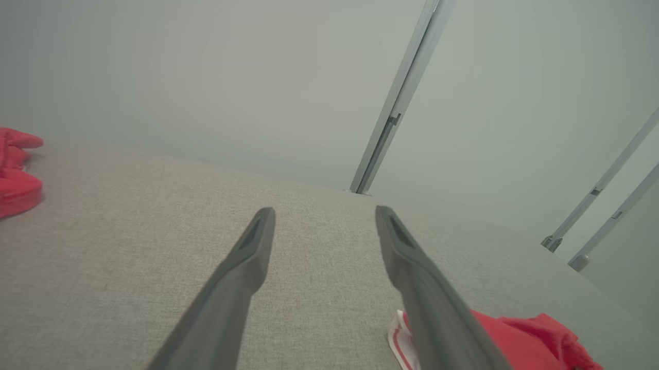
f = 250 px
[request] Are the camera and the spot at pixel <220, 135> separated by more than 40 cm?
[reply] Yes.
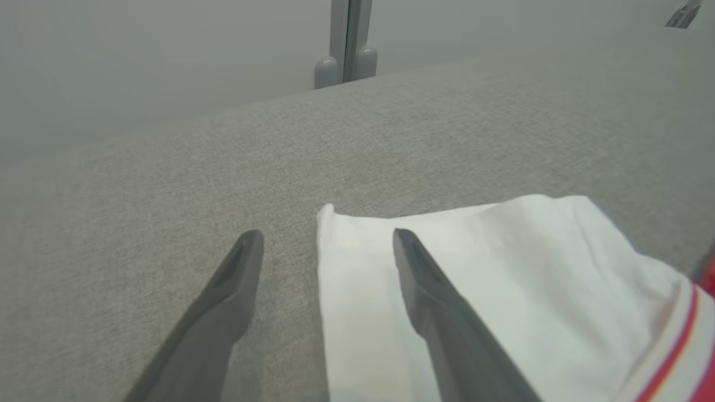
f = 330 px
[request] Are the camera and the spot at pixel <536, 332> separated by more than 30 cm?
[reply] No.
